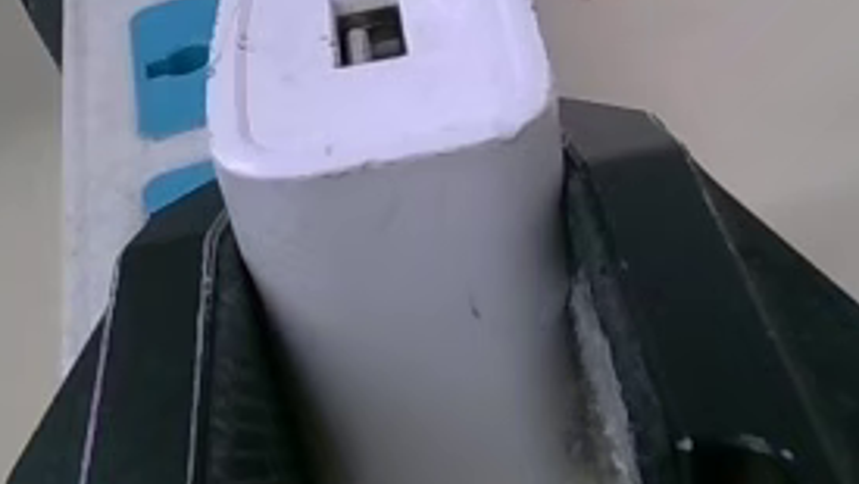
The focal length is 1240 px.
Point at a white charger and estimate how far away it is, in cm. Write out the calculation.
Location: (382, 113)
Edge pixels: (270, 314), (564, 255)
Span in the image = √((564 - 270)² + (314 - 255)²) = 300 px
Actual span ≈ 1.9 cm
Depth = focal length × actual span / span in the image = 1240 × 1.9 / 300 = 7.9 cm
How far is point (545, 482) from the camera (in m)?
0.086
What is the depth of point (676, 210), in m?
0.073
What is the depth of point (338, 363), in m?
0.080
